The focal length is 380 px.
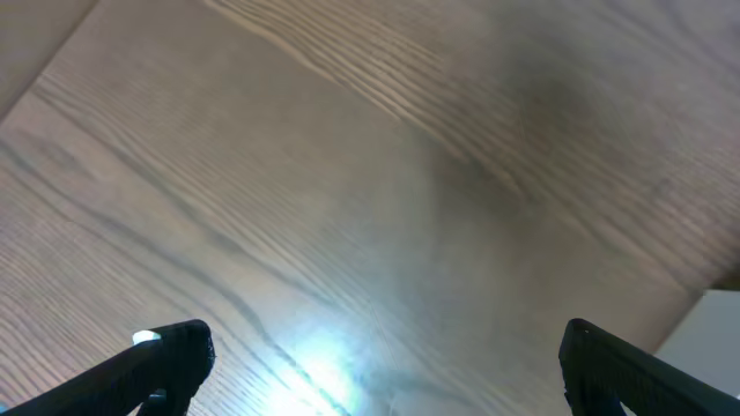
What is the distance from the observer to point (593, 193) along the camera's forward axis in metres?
0.348

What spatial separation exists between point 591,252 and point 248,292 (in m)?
0.324

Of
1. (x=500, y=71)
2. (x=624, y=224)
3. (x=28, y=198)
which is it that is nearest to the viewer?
(x=624, y=224)

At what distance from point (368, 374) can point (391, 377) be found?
21 mm

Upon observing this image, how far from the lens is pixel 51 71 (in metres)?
0.425

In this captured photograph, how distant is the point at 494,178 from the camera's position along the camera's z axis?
35.9cm

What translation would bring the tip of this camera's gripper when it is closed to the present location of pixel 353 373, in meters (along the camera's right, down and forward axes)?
(-0.016, 0.118, 0.248)

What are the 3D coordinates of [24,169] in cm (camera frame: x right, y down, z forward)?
(-38.1, -4.3, 40.8)

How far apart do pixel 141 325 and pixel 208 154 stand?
183 mm

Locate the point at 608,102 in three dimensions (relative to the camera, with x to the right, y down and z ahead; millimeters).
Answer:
(229, -103, 359)

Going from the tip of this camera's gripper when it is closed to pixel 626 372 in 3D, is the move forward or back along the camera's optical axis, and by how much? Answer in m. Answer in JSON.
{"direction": "back", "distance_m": 0.025}

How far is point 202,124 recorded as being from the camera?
0.395 m

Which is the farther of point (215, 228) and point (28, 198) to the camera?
point (28, 198)

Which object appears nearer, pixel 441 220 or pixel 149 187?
pixel 441 220

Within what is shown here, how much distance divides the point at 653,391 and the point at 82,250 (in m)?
0.476

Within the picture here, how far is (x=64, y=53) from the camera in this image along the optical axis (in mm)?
427

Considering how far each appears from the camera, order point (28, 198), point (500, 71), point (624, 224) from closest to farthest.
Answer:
point (624, 224) < point (500, 71) < point (28, 198)

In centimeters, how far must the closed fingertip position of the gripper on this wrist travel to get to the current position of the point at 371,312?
26.2

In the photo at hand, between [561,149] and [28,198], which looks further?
[28,198]

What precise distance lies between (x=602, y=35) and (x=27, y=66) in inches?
24.84

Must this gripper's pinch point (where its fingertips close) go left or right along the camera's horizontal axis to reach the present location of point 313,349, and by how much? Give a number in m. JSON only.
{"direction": "left", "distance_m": 0.053}

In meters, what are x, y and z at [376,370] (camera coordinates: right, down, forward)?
(0.004, 0.148, 0.342)

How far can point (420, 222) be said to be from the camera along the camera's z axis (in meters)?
0.358

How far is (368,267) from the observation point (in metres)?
0.356

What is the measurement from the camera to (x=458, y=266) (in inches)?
13.75

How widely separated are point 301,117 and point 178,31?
180 millimetres

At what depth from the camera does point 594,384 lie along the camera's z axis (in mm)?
78
